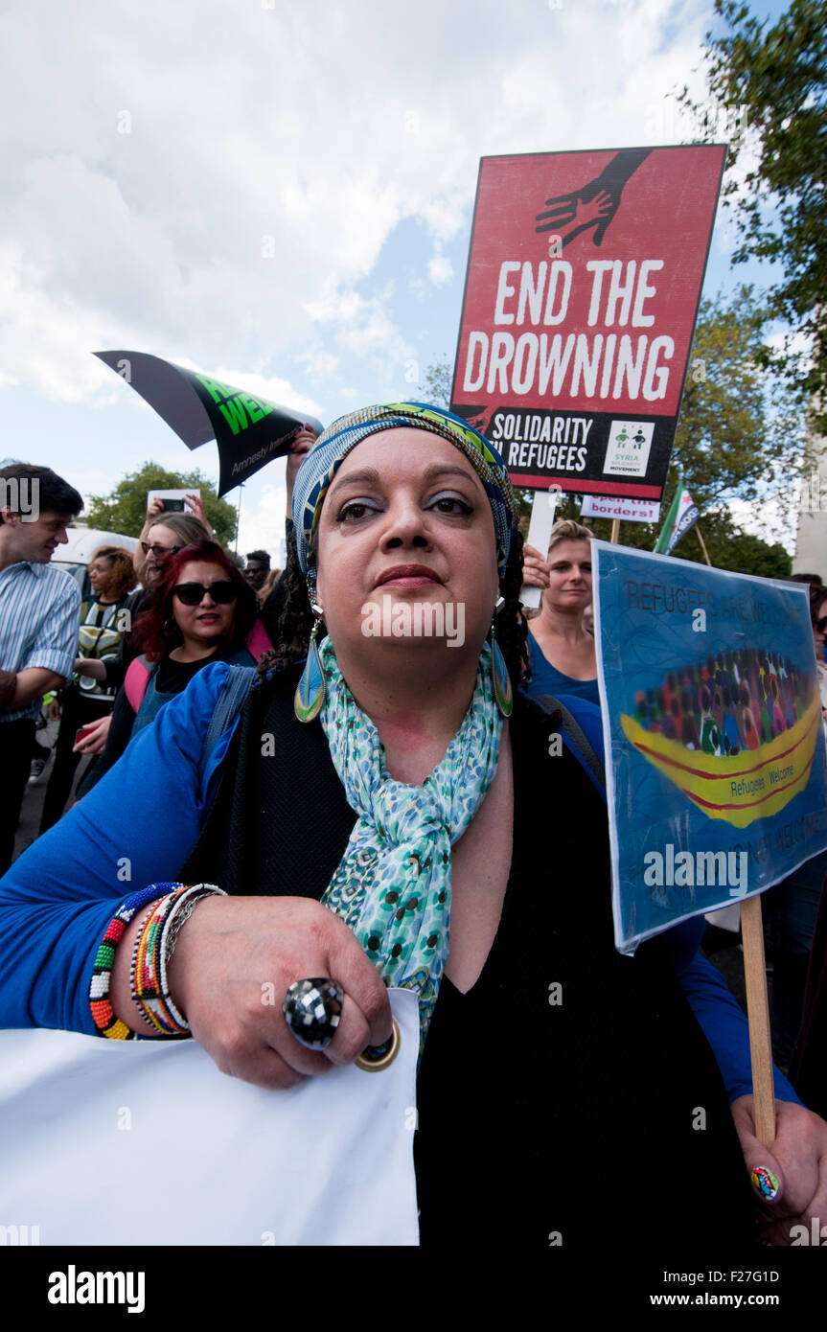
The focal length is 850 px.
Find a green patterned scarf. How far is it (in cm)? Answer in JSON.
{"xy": [403, 834], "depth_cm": 59.6}
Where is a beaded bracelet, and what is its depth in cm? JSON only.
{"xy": [160, 958], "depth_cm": 47.8}
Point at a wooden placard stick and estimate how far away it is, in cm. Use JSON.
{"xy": [757, 1020], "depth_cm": 60.1}
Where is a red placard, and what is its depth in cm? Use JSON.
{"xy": [585, 311], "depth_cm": 141.2}
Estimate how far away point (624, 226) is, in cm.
138.8
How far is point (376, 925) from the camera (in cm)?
54.8
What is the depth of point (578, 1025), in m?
0.571
